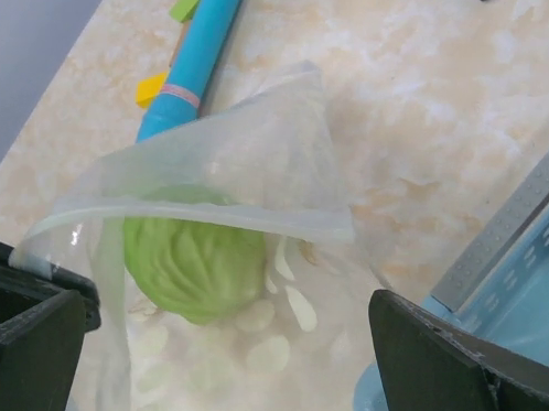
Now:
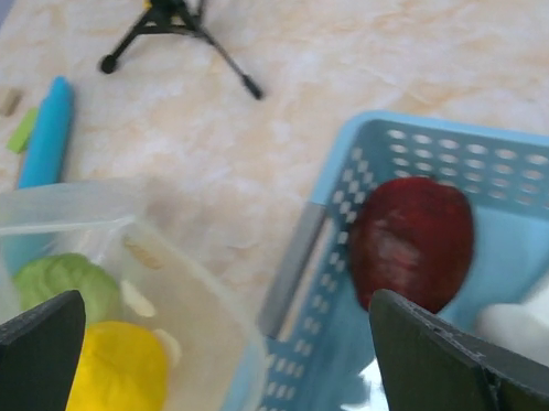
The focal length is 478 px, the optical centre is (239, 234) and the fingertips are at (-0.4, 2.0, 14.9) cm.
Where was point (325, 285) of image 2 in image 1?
[526, 260]
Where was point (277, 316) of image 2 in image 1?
[467, 288]
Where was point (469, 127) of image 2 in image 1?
out of view
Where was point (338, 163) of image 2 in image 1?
out of view
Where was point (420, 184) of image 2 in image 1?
out of view
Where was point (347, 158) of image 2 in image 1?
out of view
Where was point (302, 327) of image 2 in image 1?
[484, 302]
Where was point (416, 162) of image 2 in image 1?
out of view
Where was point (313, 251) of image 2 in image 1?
[533, 220]
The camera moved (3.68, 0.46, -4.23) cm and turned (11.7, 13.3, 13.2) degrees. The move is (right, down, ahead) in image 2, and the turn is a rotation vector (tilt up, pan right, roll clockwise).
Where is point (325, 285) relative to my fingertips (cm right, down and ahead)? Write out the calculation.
Same point in image 1: (526, 260)
Lens distortion: small
With the camera's turn undone = (526, 260) rotated by (-11.7, -13.3, -13.2) degrees = (405, 302)
Shift in x = 405 - 325 = 80 px
Pixels from centre = 405 - 239 = 166 px
Depth = (focal length · move right - pixels from centre · move ahead) / shift = (478 · 3.68 - 166 · (-4.23)) / 80 = (1759.04 - (-702.18)) / 80 = 2461.22 / 80 = 30.8 cm
Right of the camera = (x - centre x) · depth / focal length = (325 - 239) · 30.8 / 478 = 5.5 cm
Down from the camera = (y - centre y) · depth / focal length = (285 - 234) · 30.8 / 478 = 3.3 cm
Offset = (right, down, depth) - fingertips = (5.5, 3.3, 30.8) - (-0.4, 2.0, 14.9) = (5.9, 1.3, 15.9) cm
Between the fingers? no
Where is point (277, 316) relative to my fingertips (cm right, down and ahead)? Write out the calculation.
Same point in image 1: (467, 288)
Lens distortion: small
With the camera's turn undone = (467, 288) rotated by (-11.7, -13.3, -13.2) degrees = (365, 342)
Shift in x = 365 - 277 = 88 px
Pixels from centre = 365 - 239 = 126 px
Depth = (focal length · move right - pixels from centre · move ahead) / shift = (478 · 3.68 - 126 · (-4.23)) / 88 = (1759.04 - (-532.98)) / 88 = 2292.02 / 88 = 26.0 cm
Right of the camera = (x - centre x) · depth / focal length = (277 - 239) · 26.0 / 478 = 2.1 cm
Down from the camera = (y - centre y) · depth / focal length = (316 - 234) · 26.0 / 478 = 4.5 cm
Offset = (right, down, depth) - fingertips = (2.1, 4.5, 26.0) - (-0.4, 2.0, 14.9) = (2.5, 2.5, 11.1) cm
Between the fingers? no
